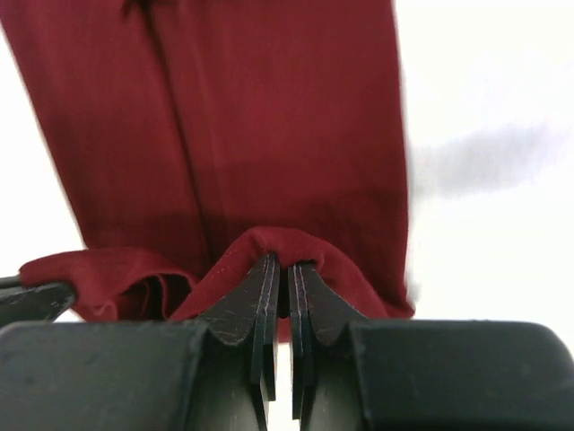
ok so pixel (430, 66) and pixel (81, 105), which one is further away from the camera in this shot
pixel (81, 105)
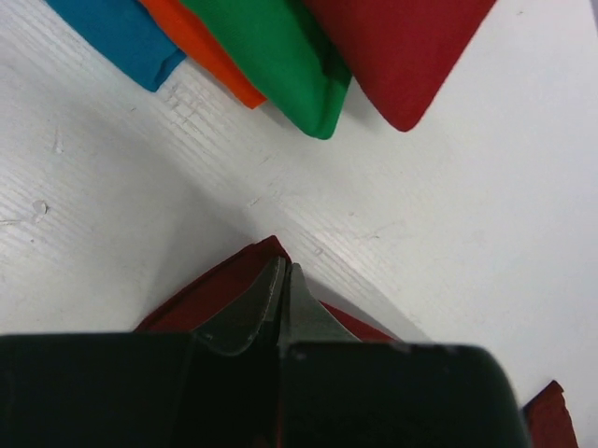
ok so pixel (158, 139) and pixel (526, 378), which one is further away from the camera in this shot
pixel (526, 378)
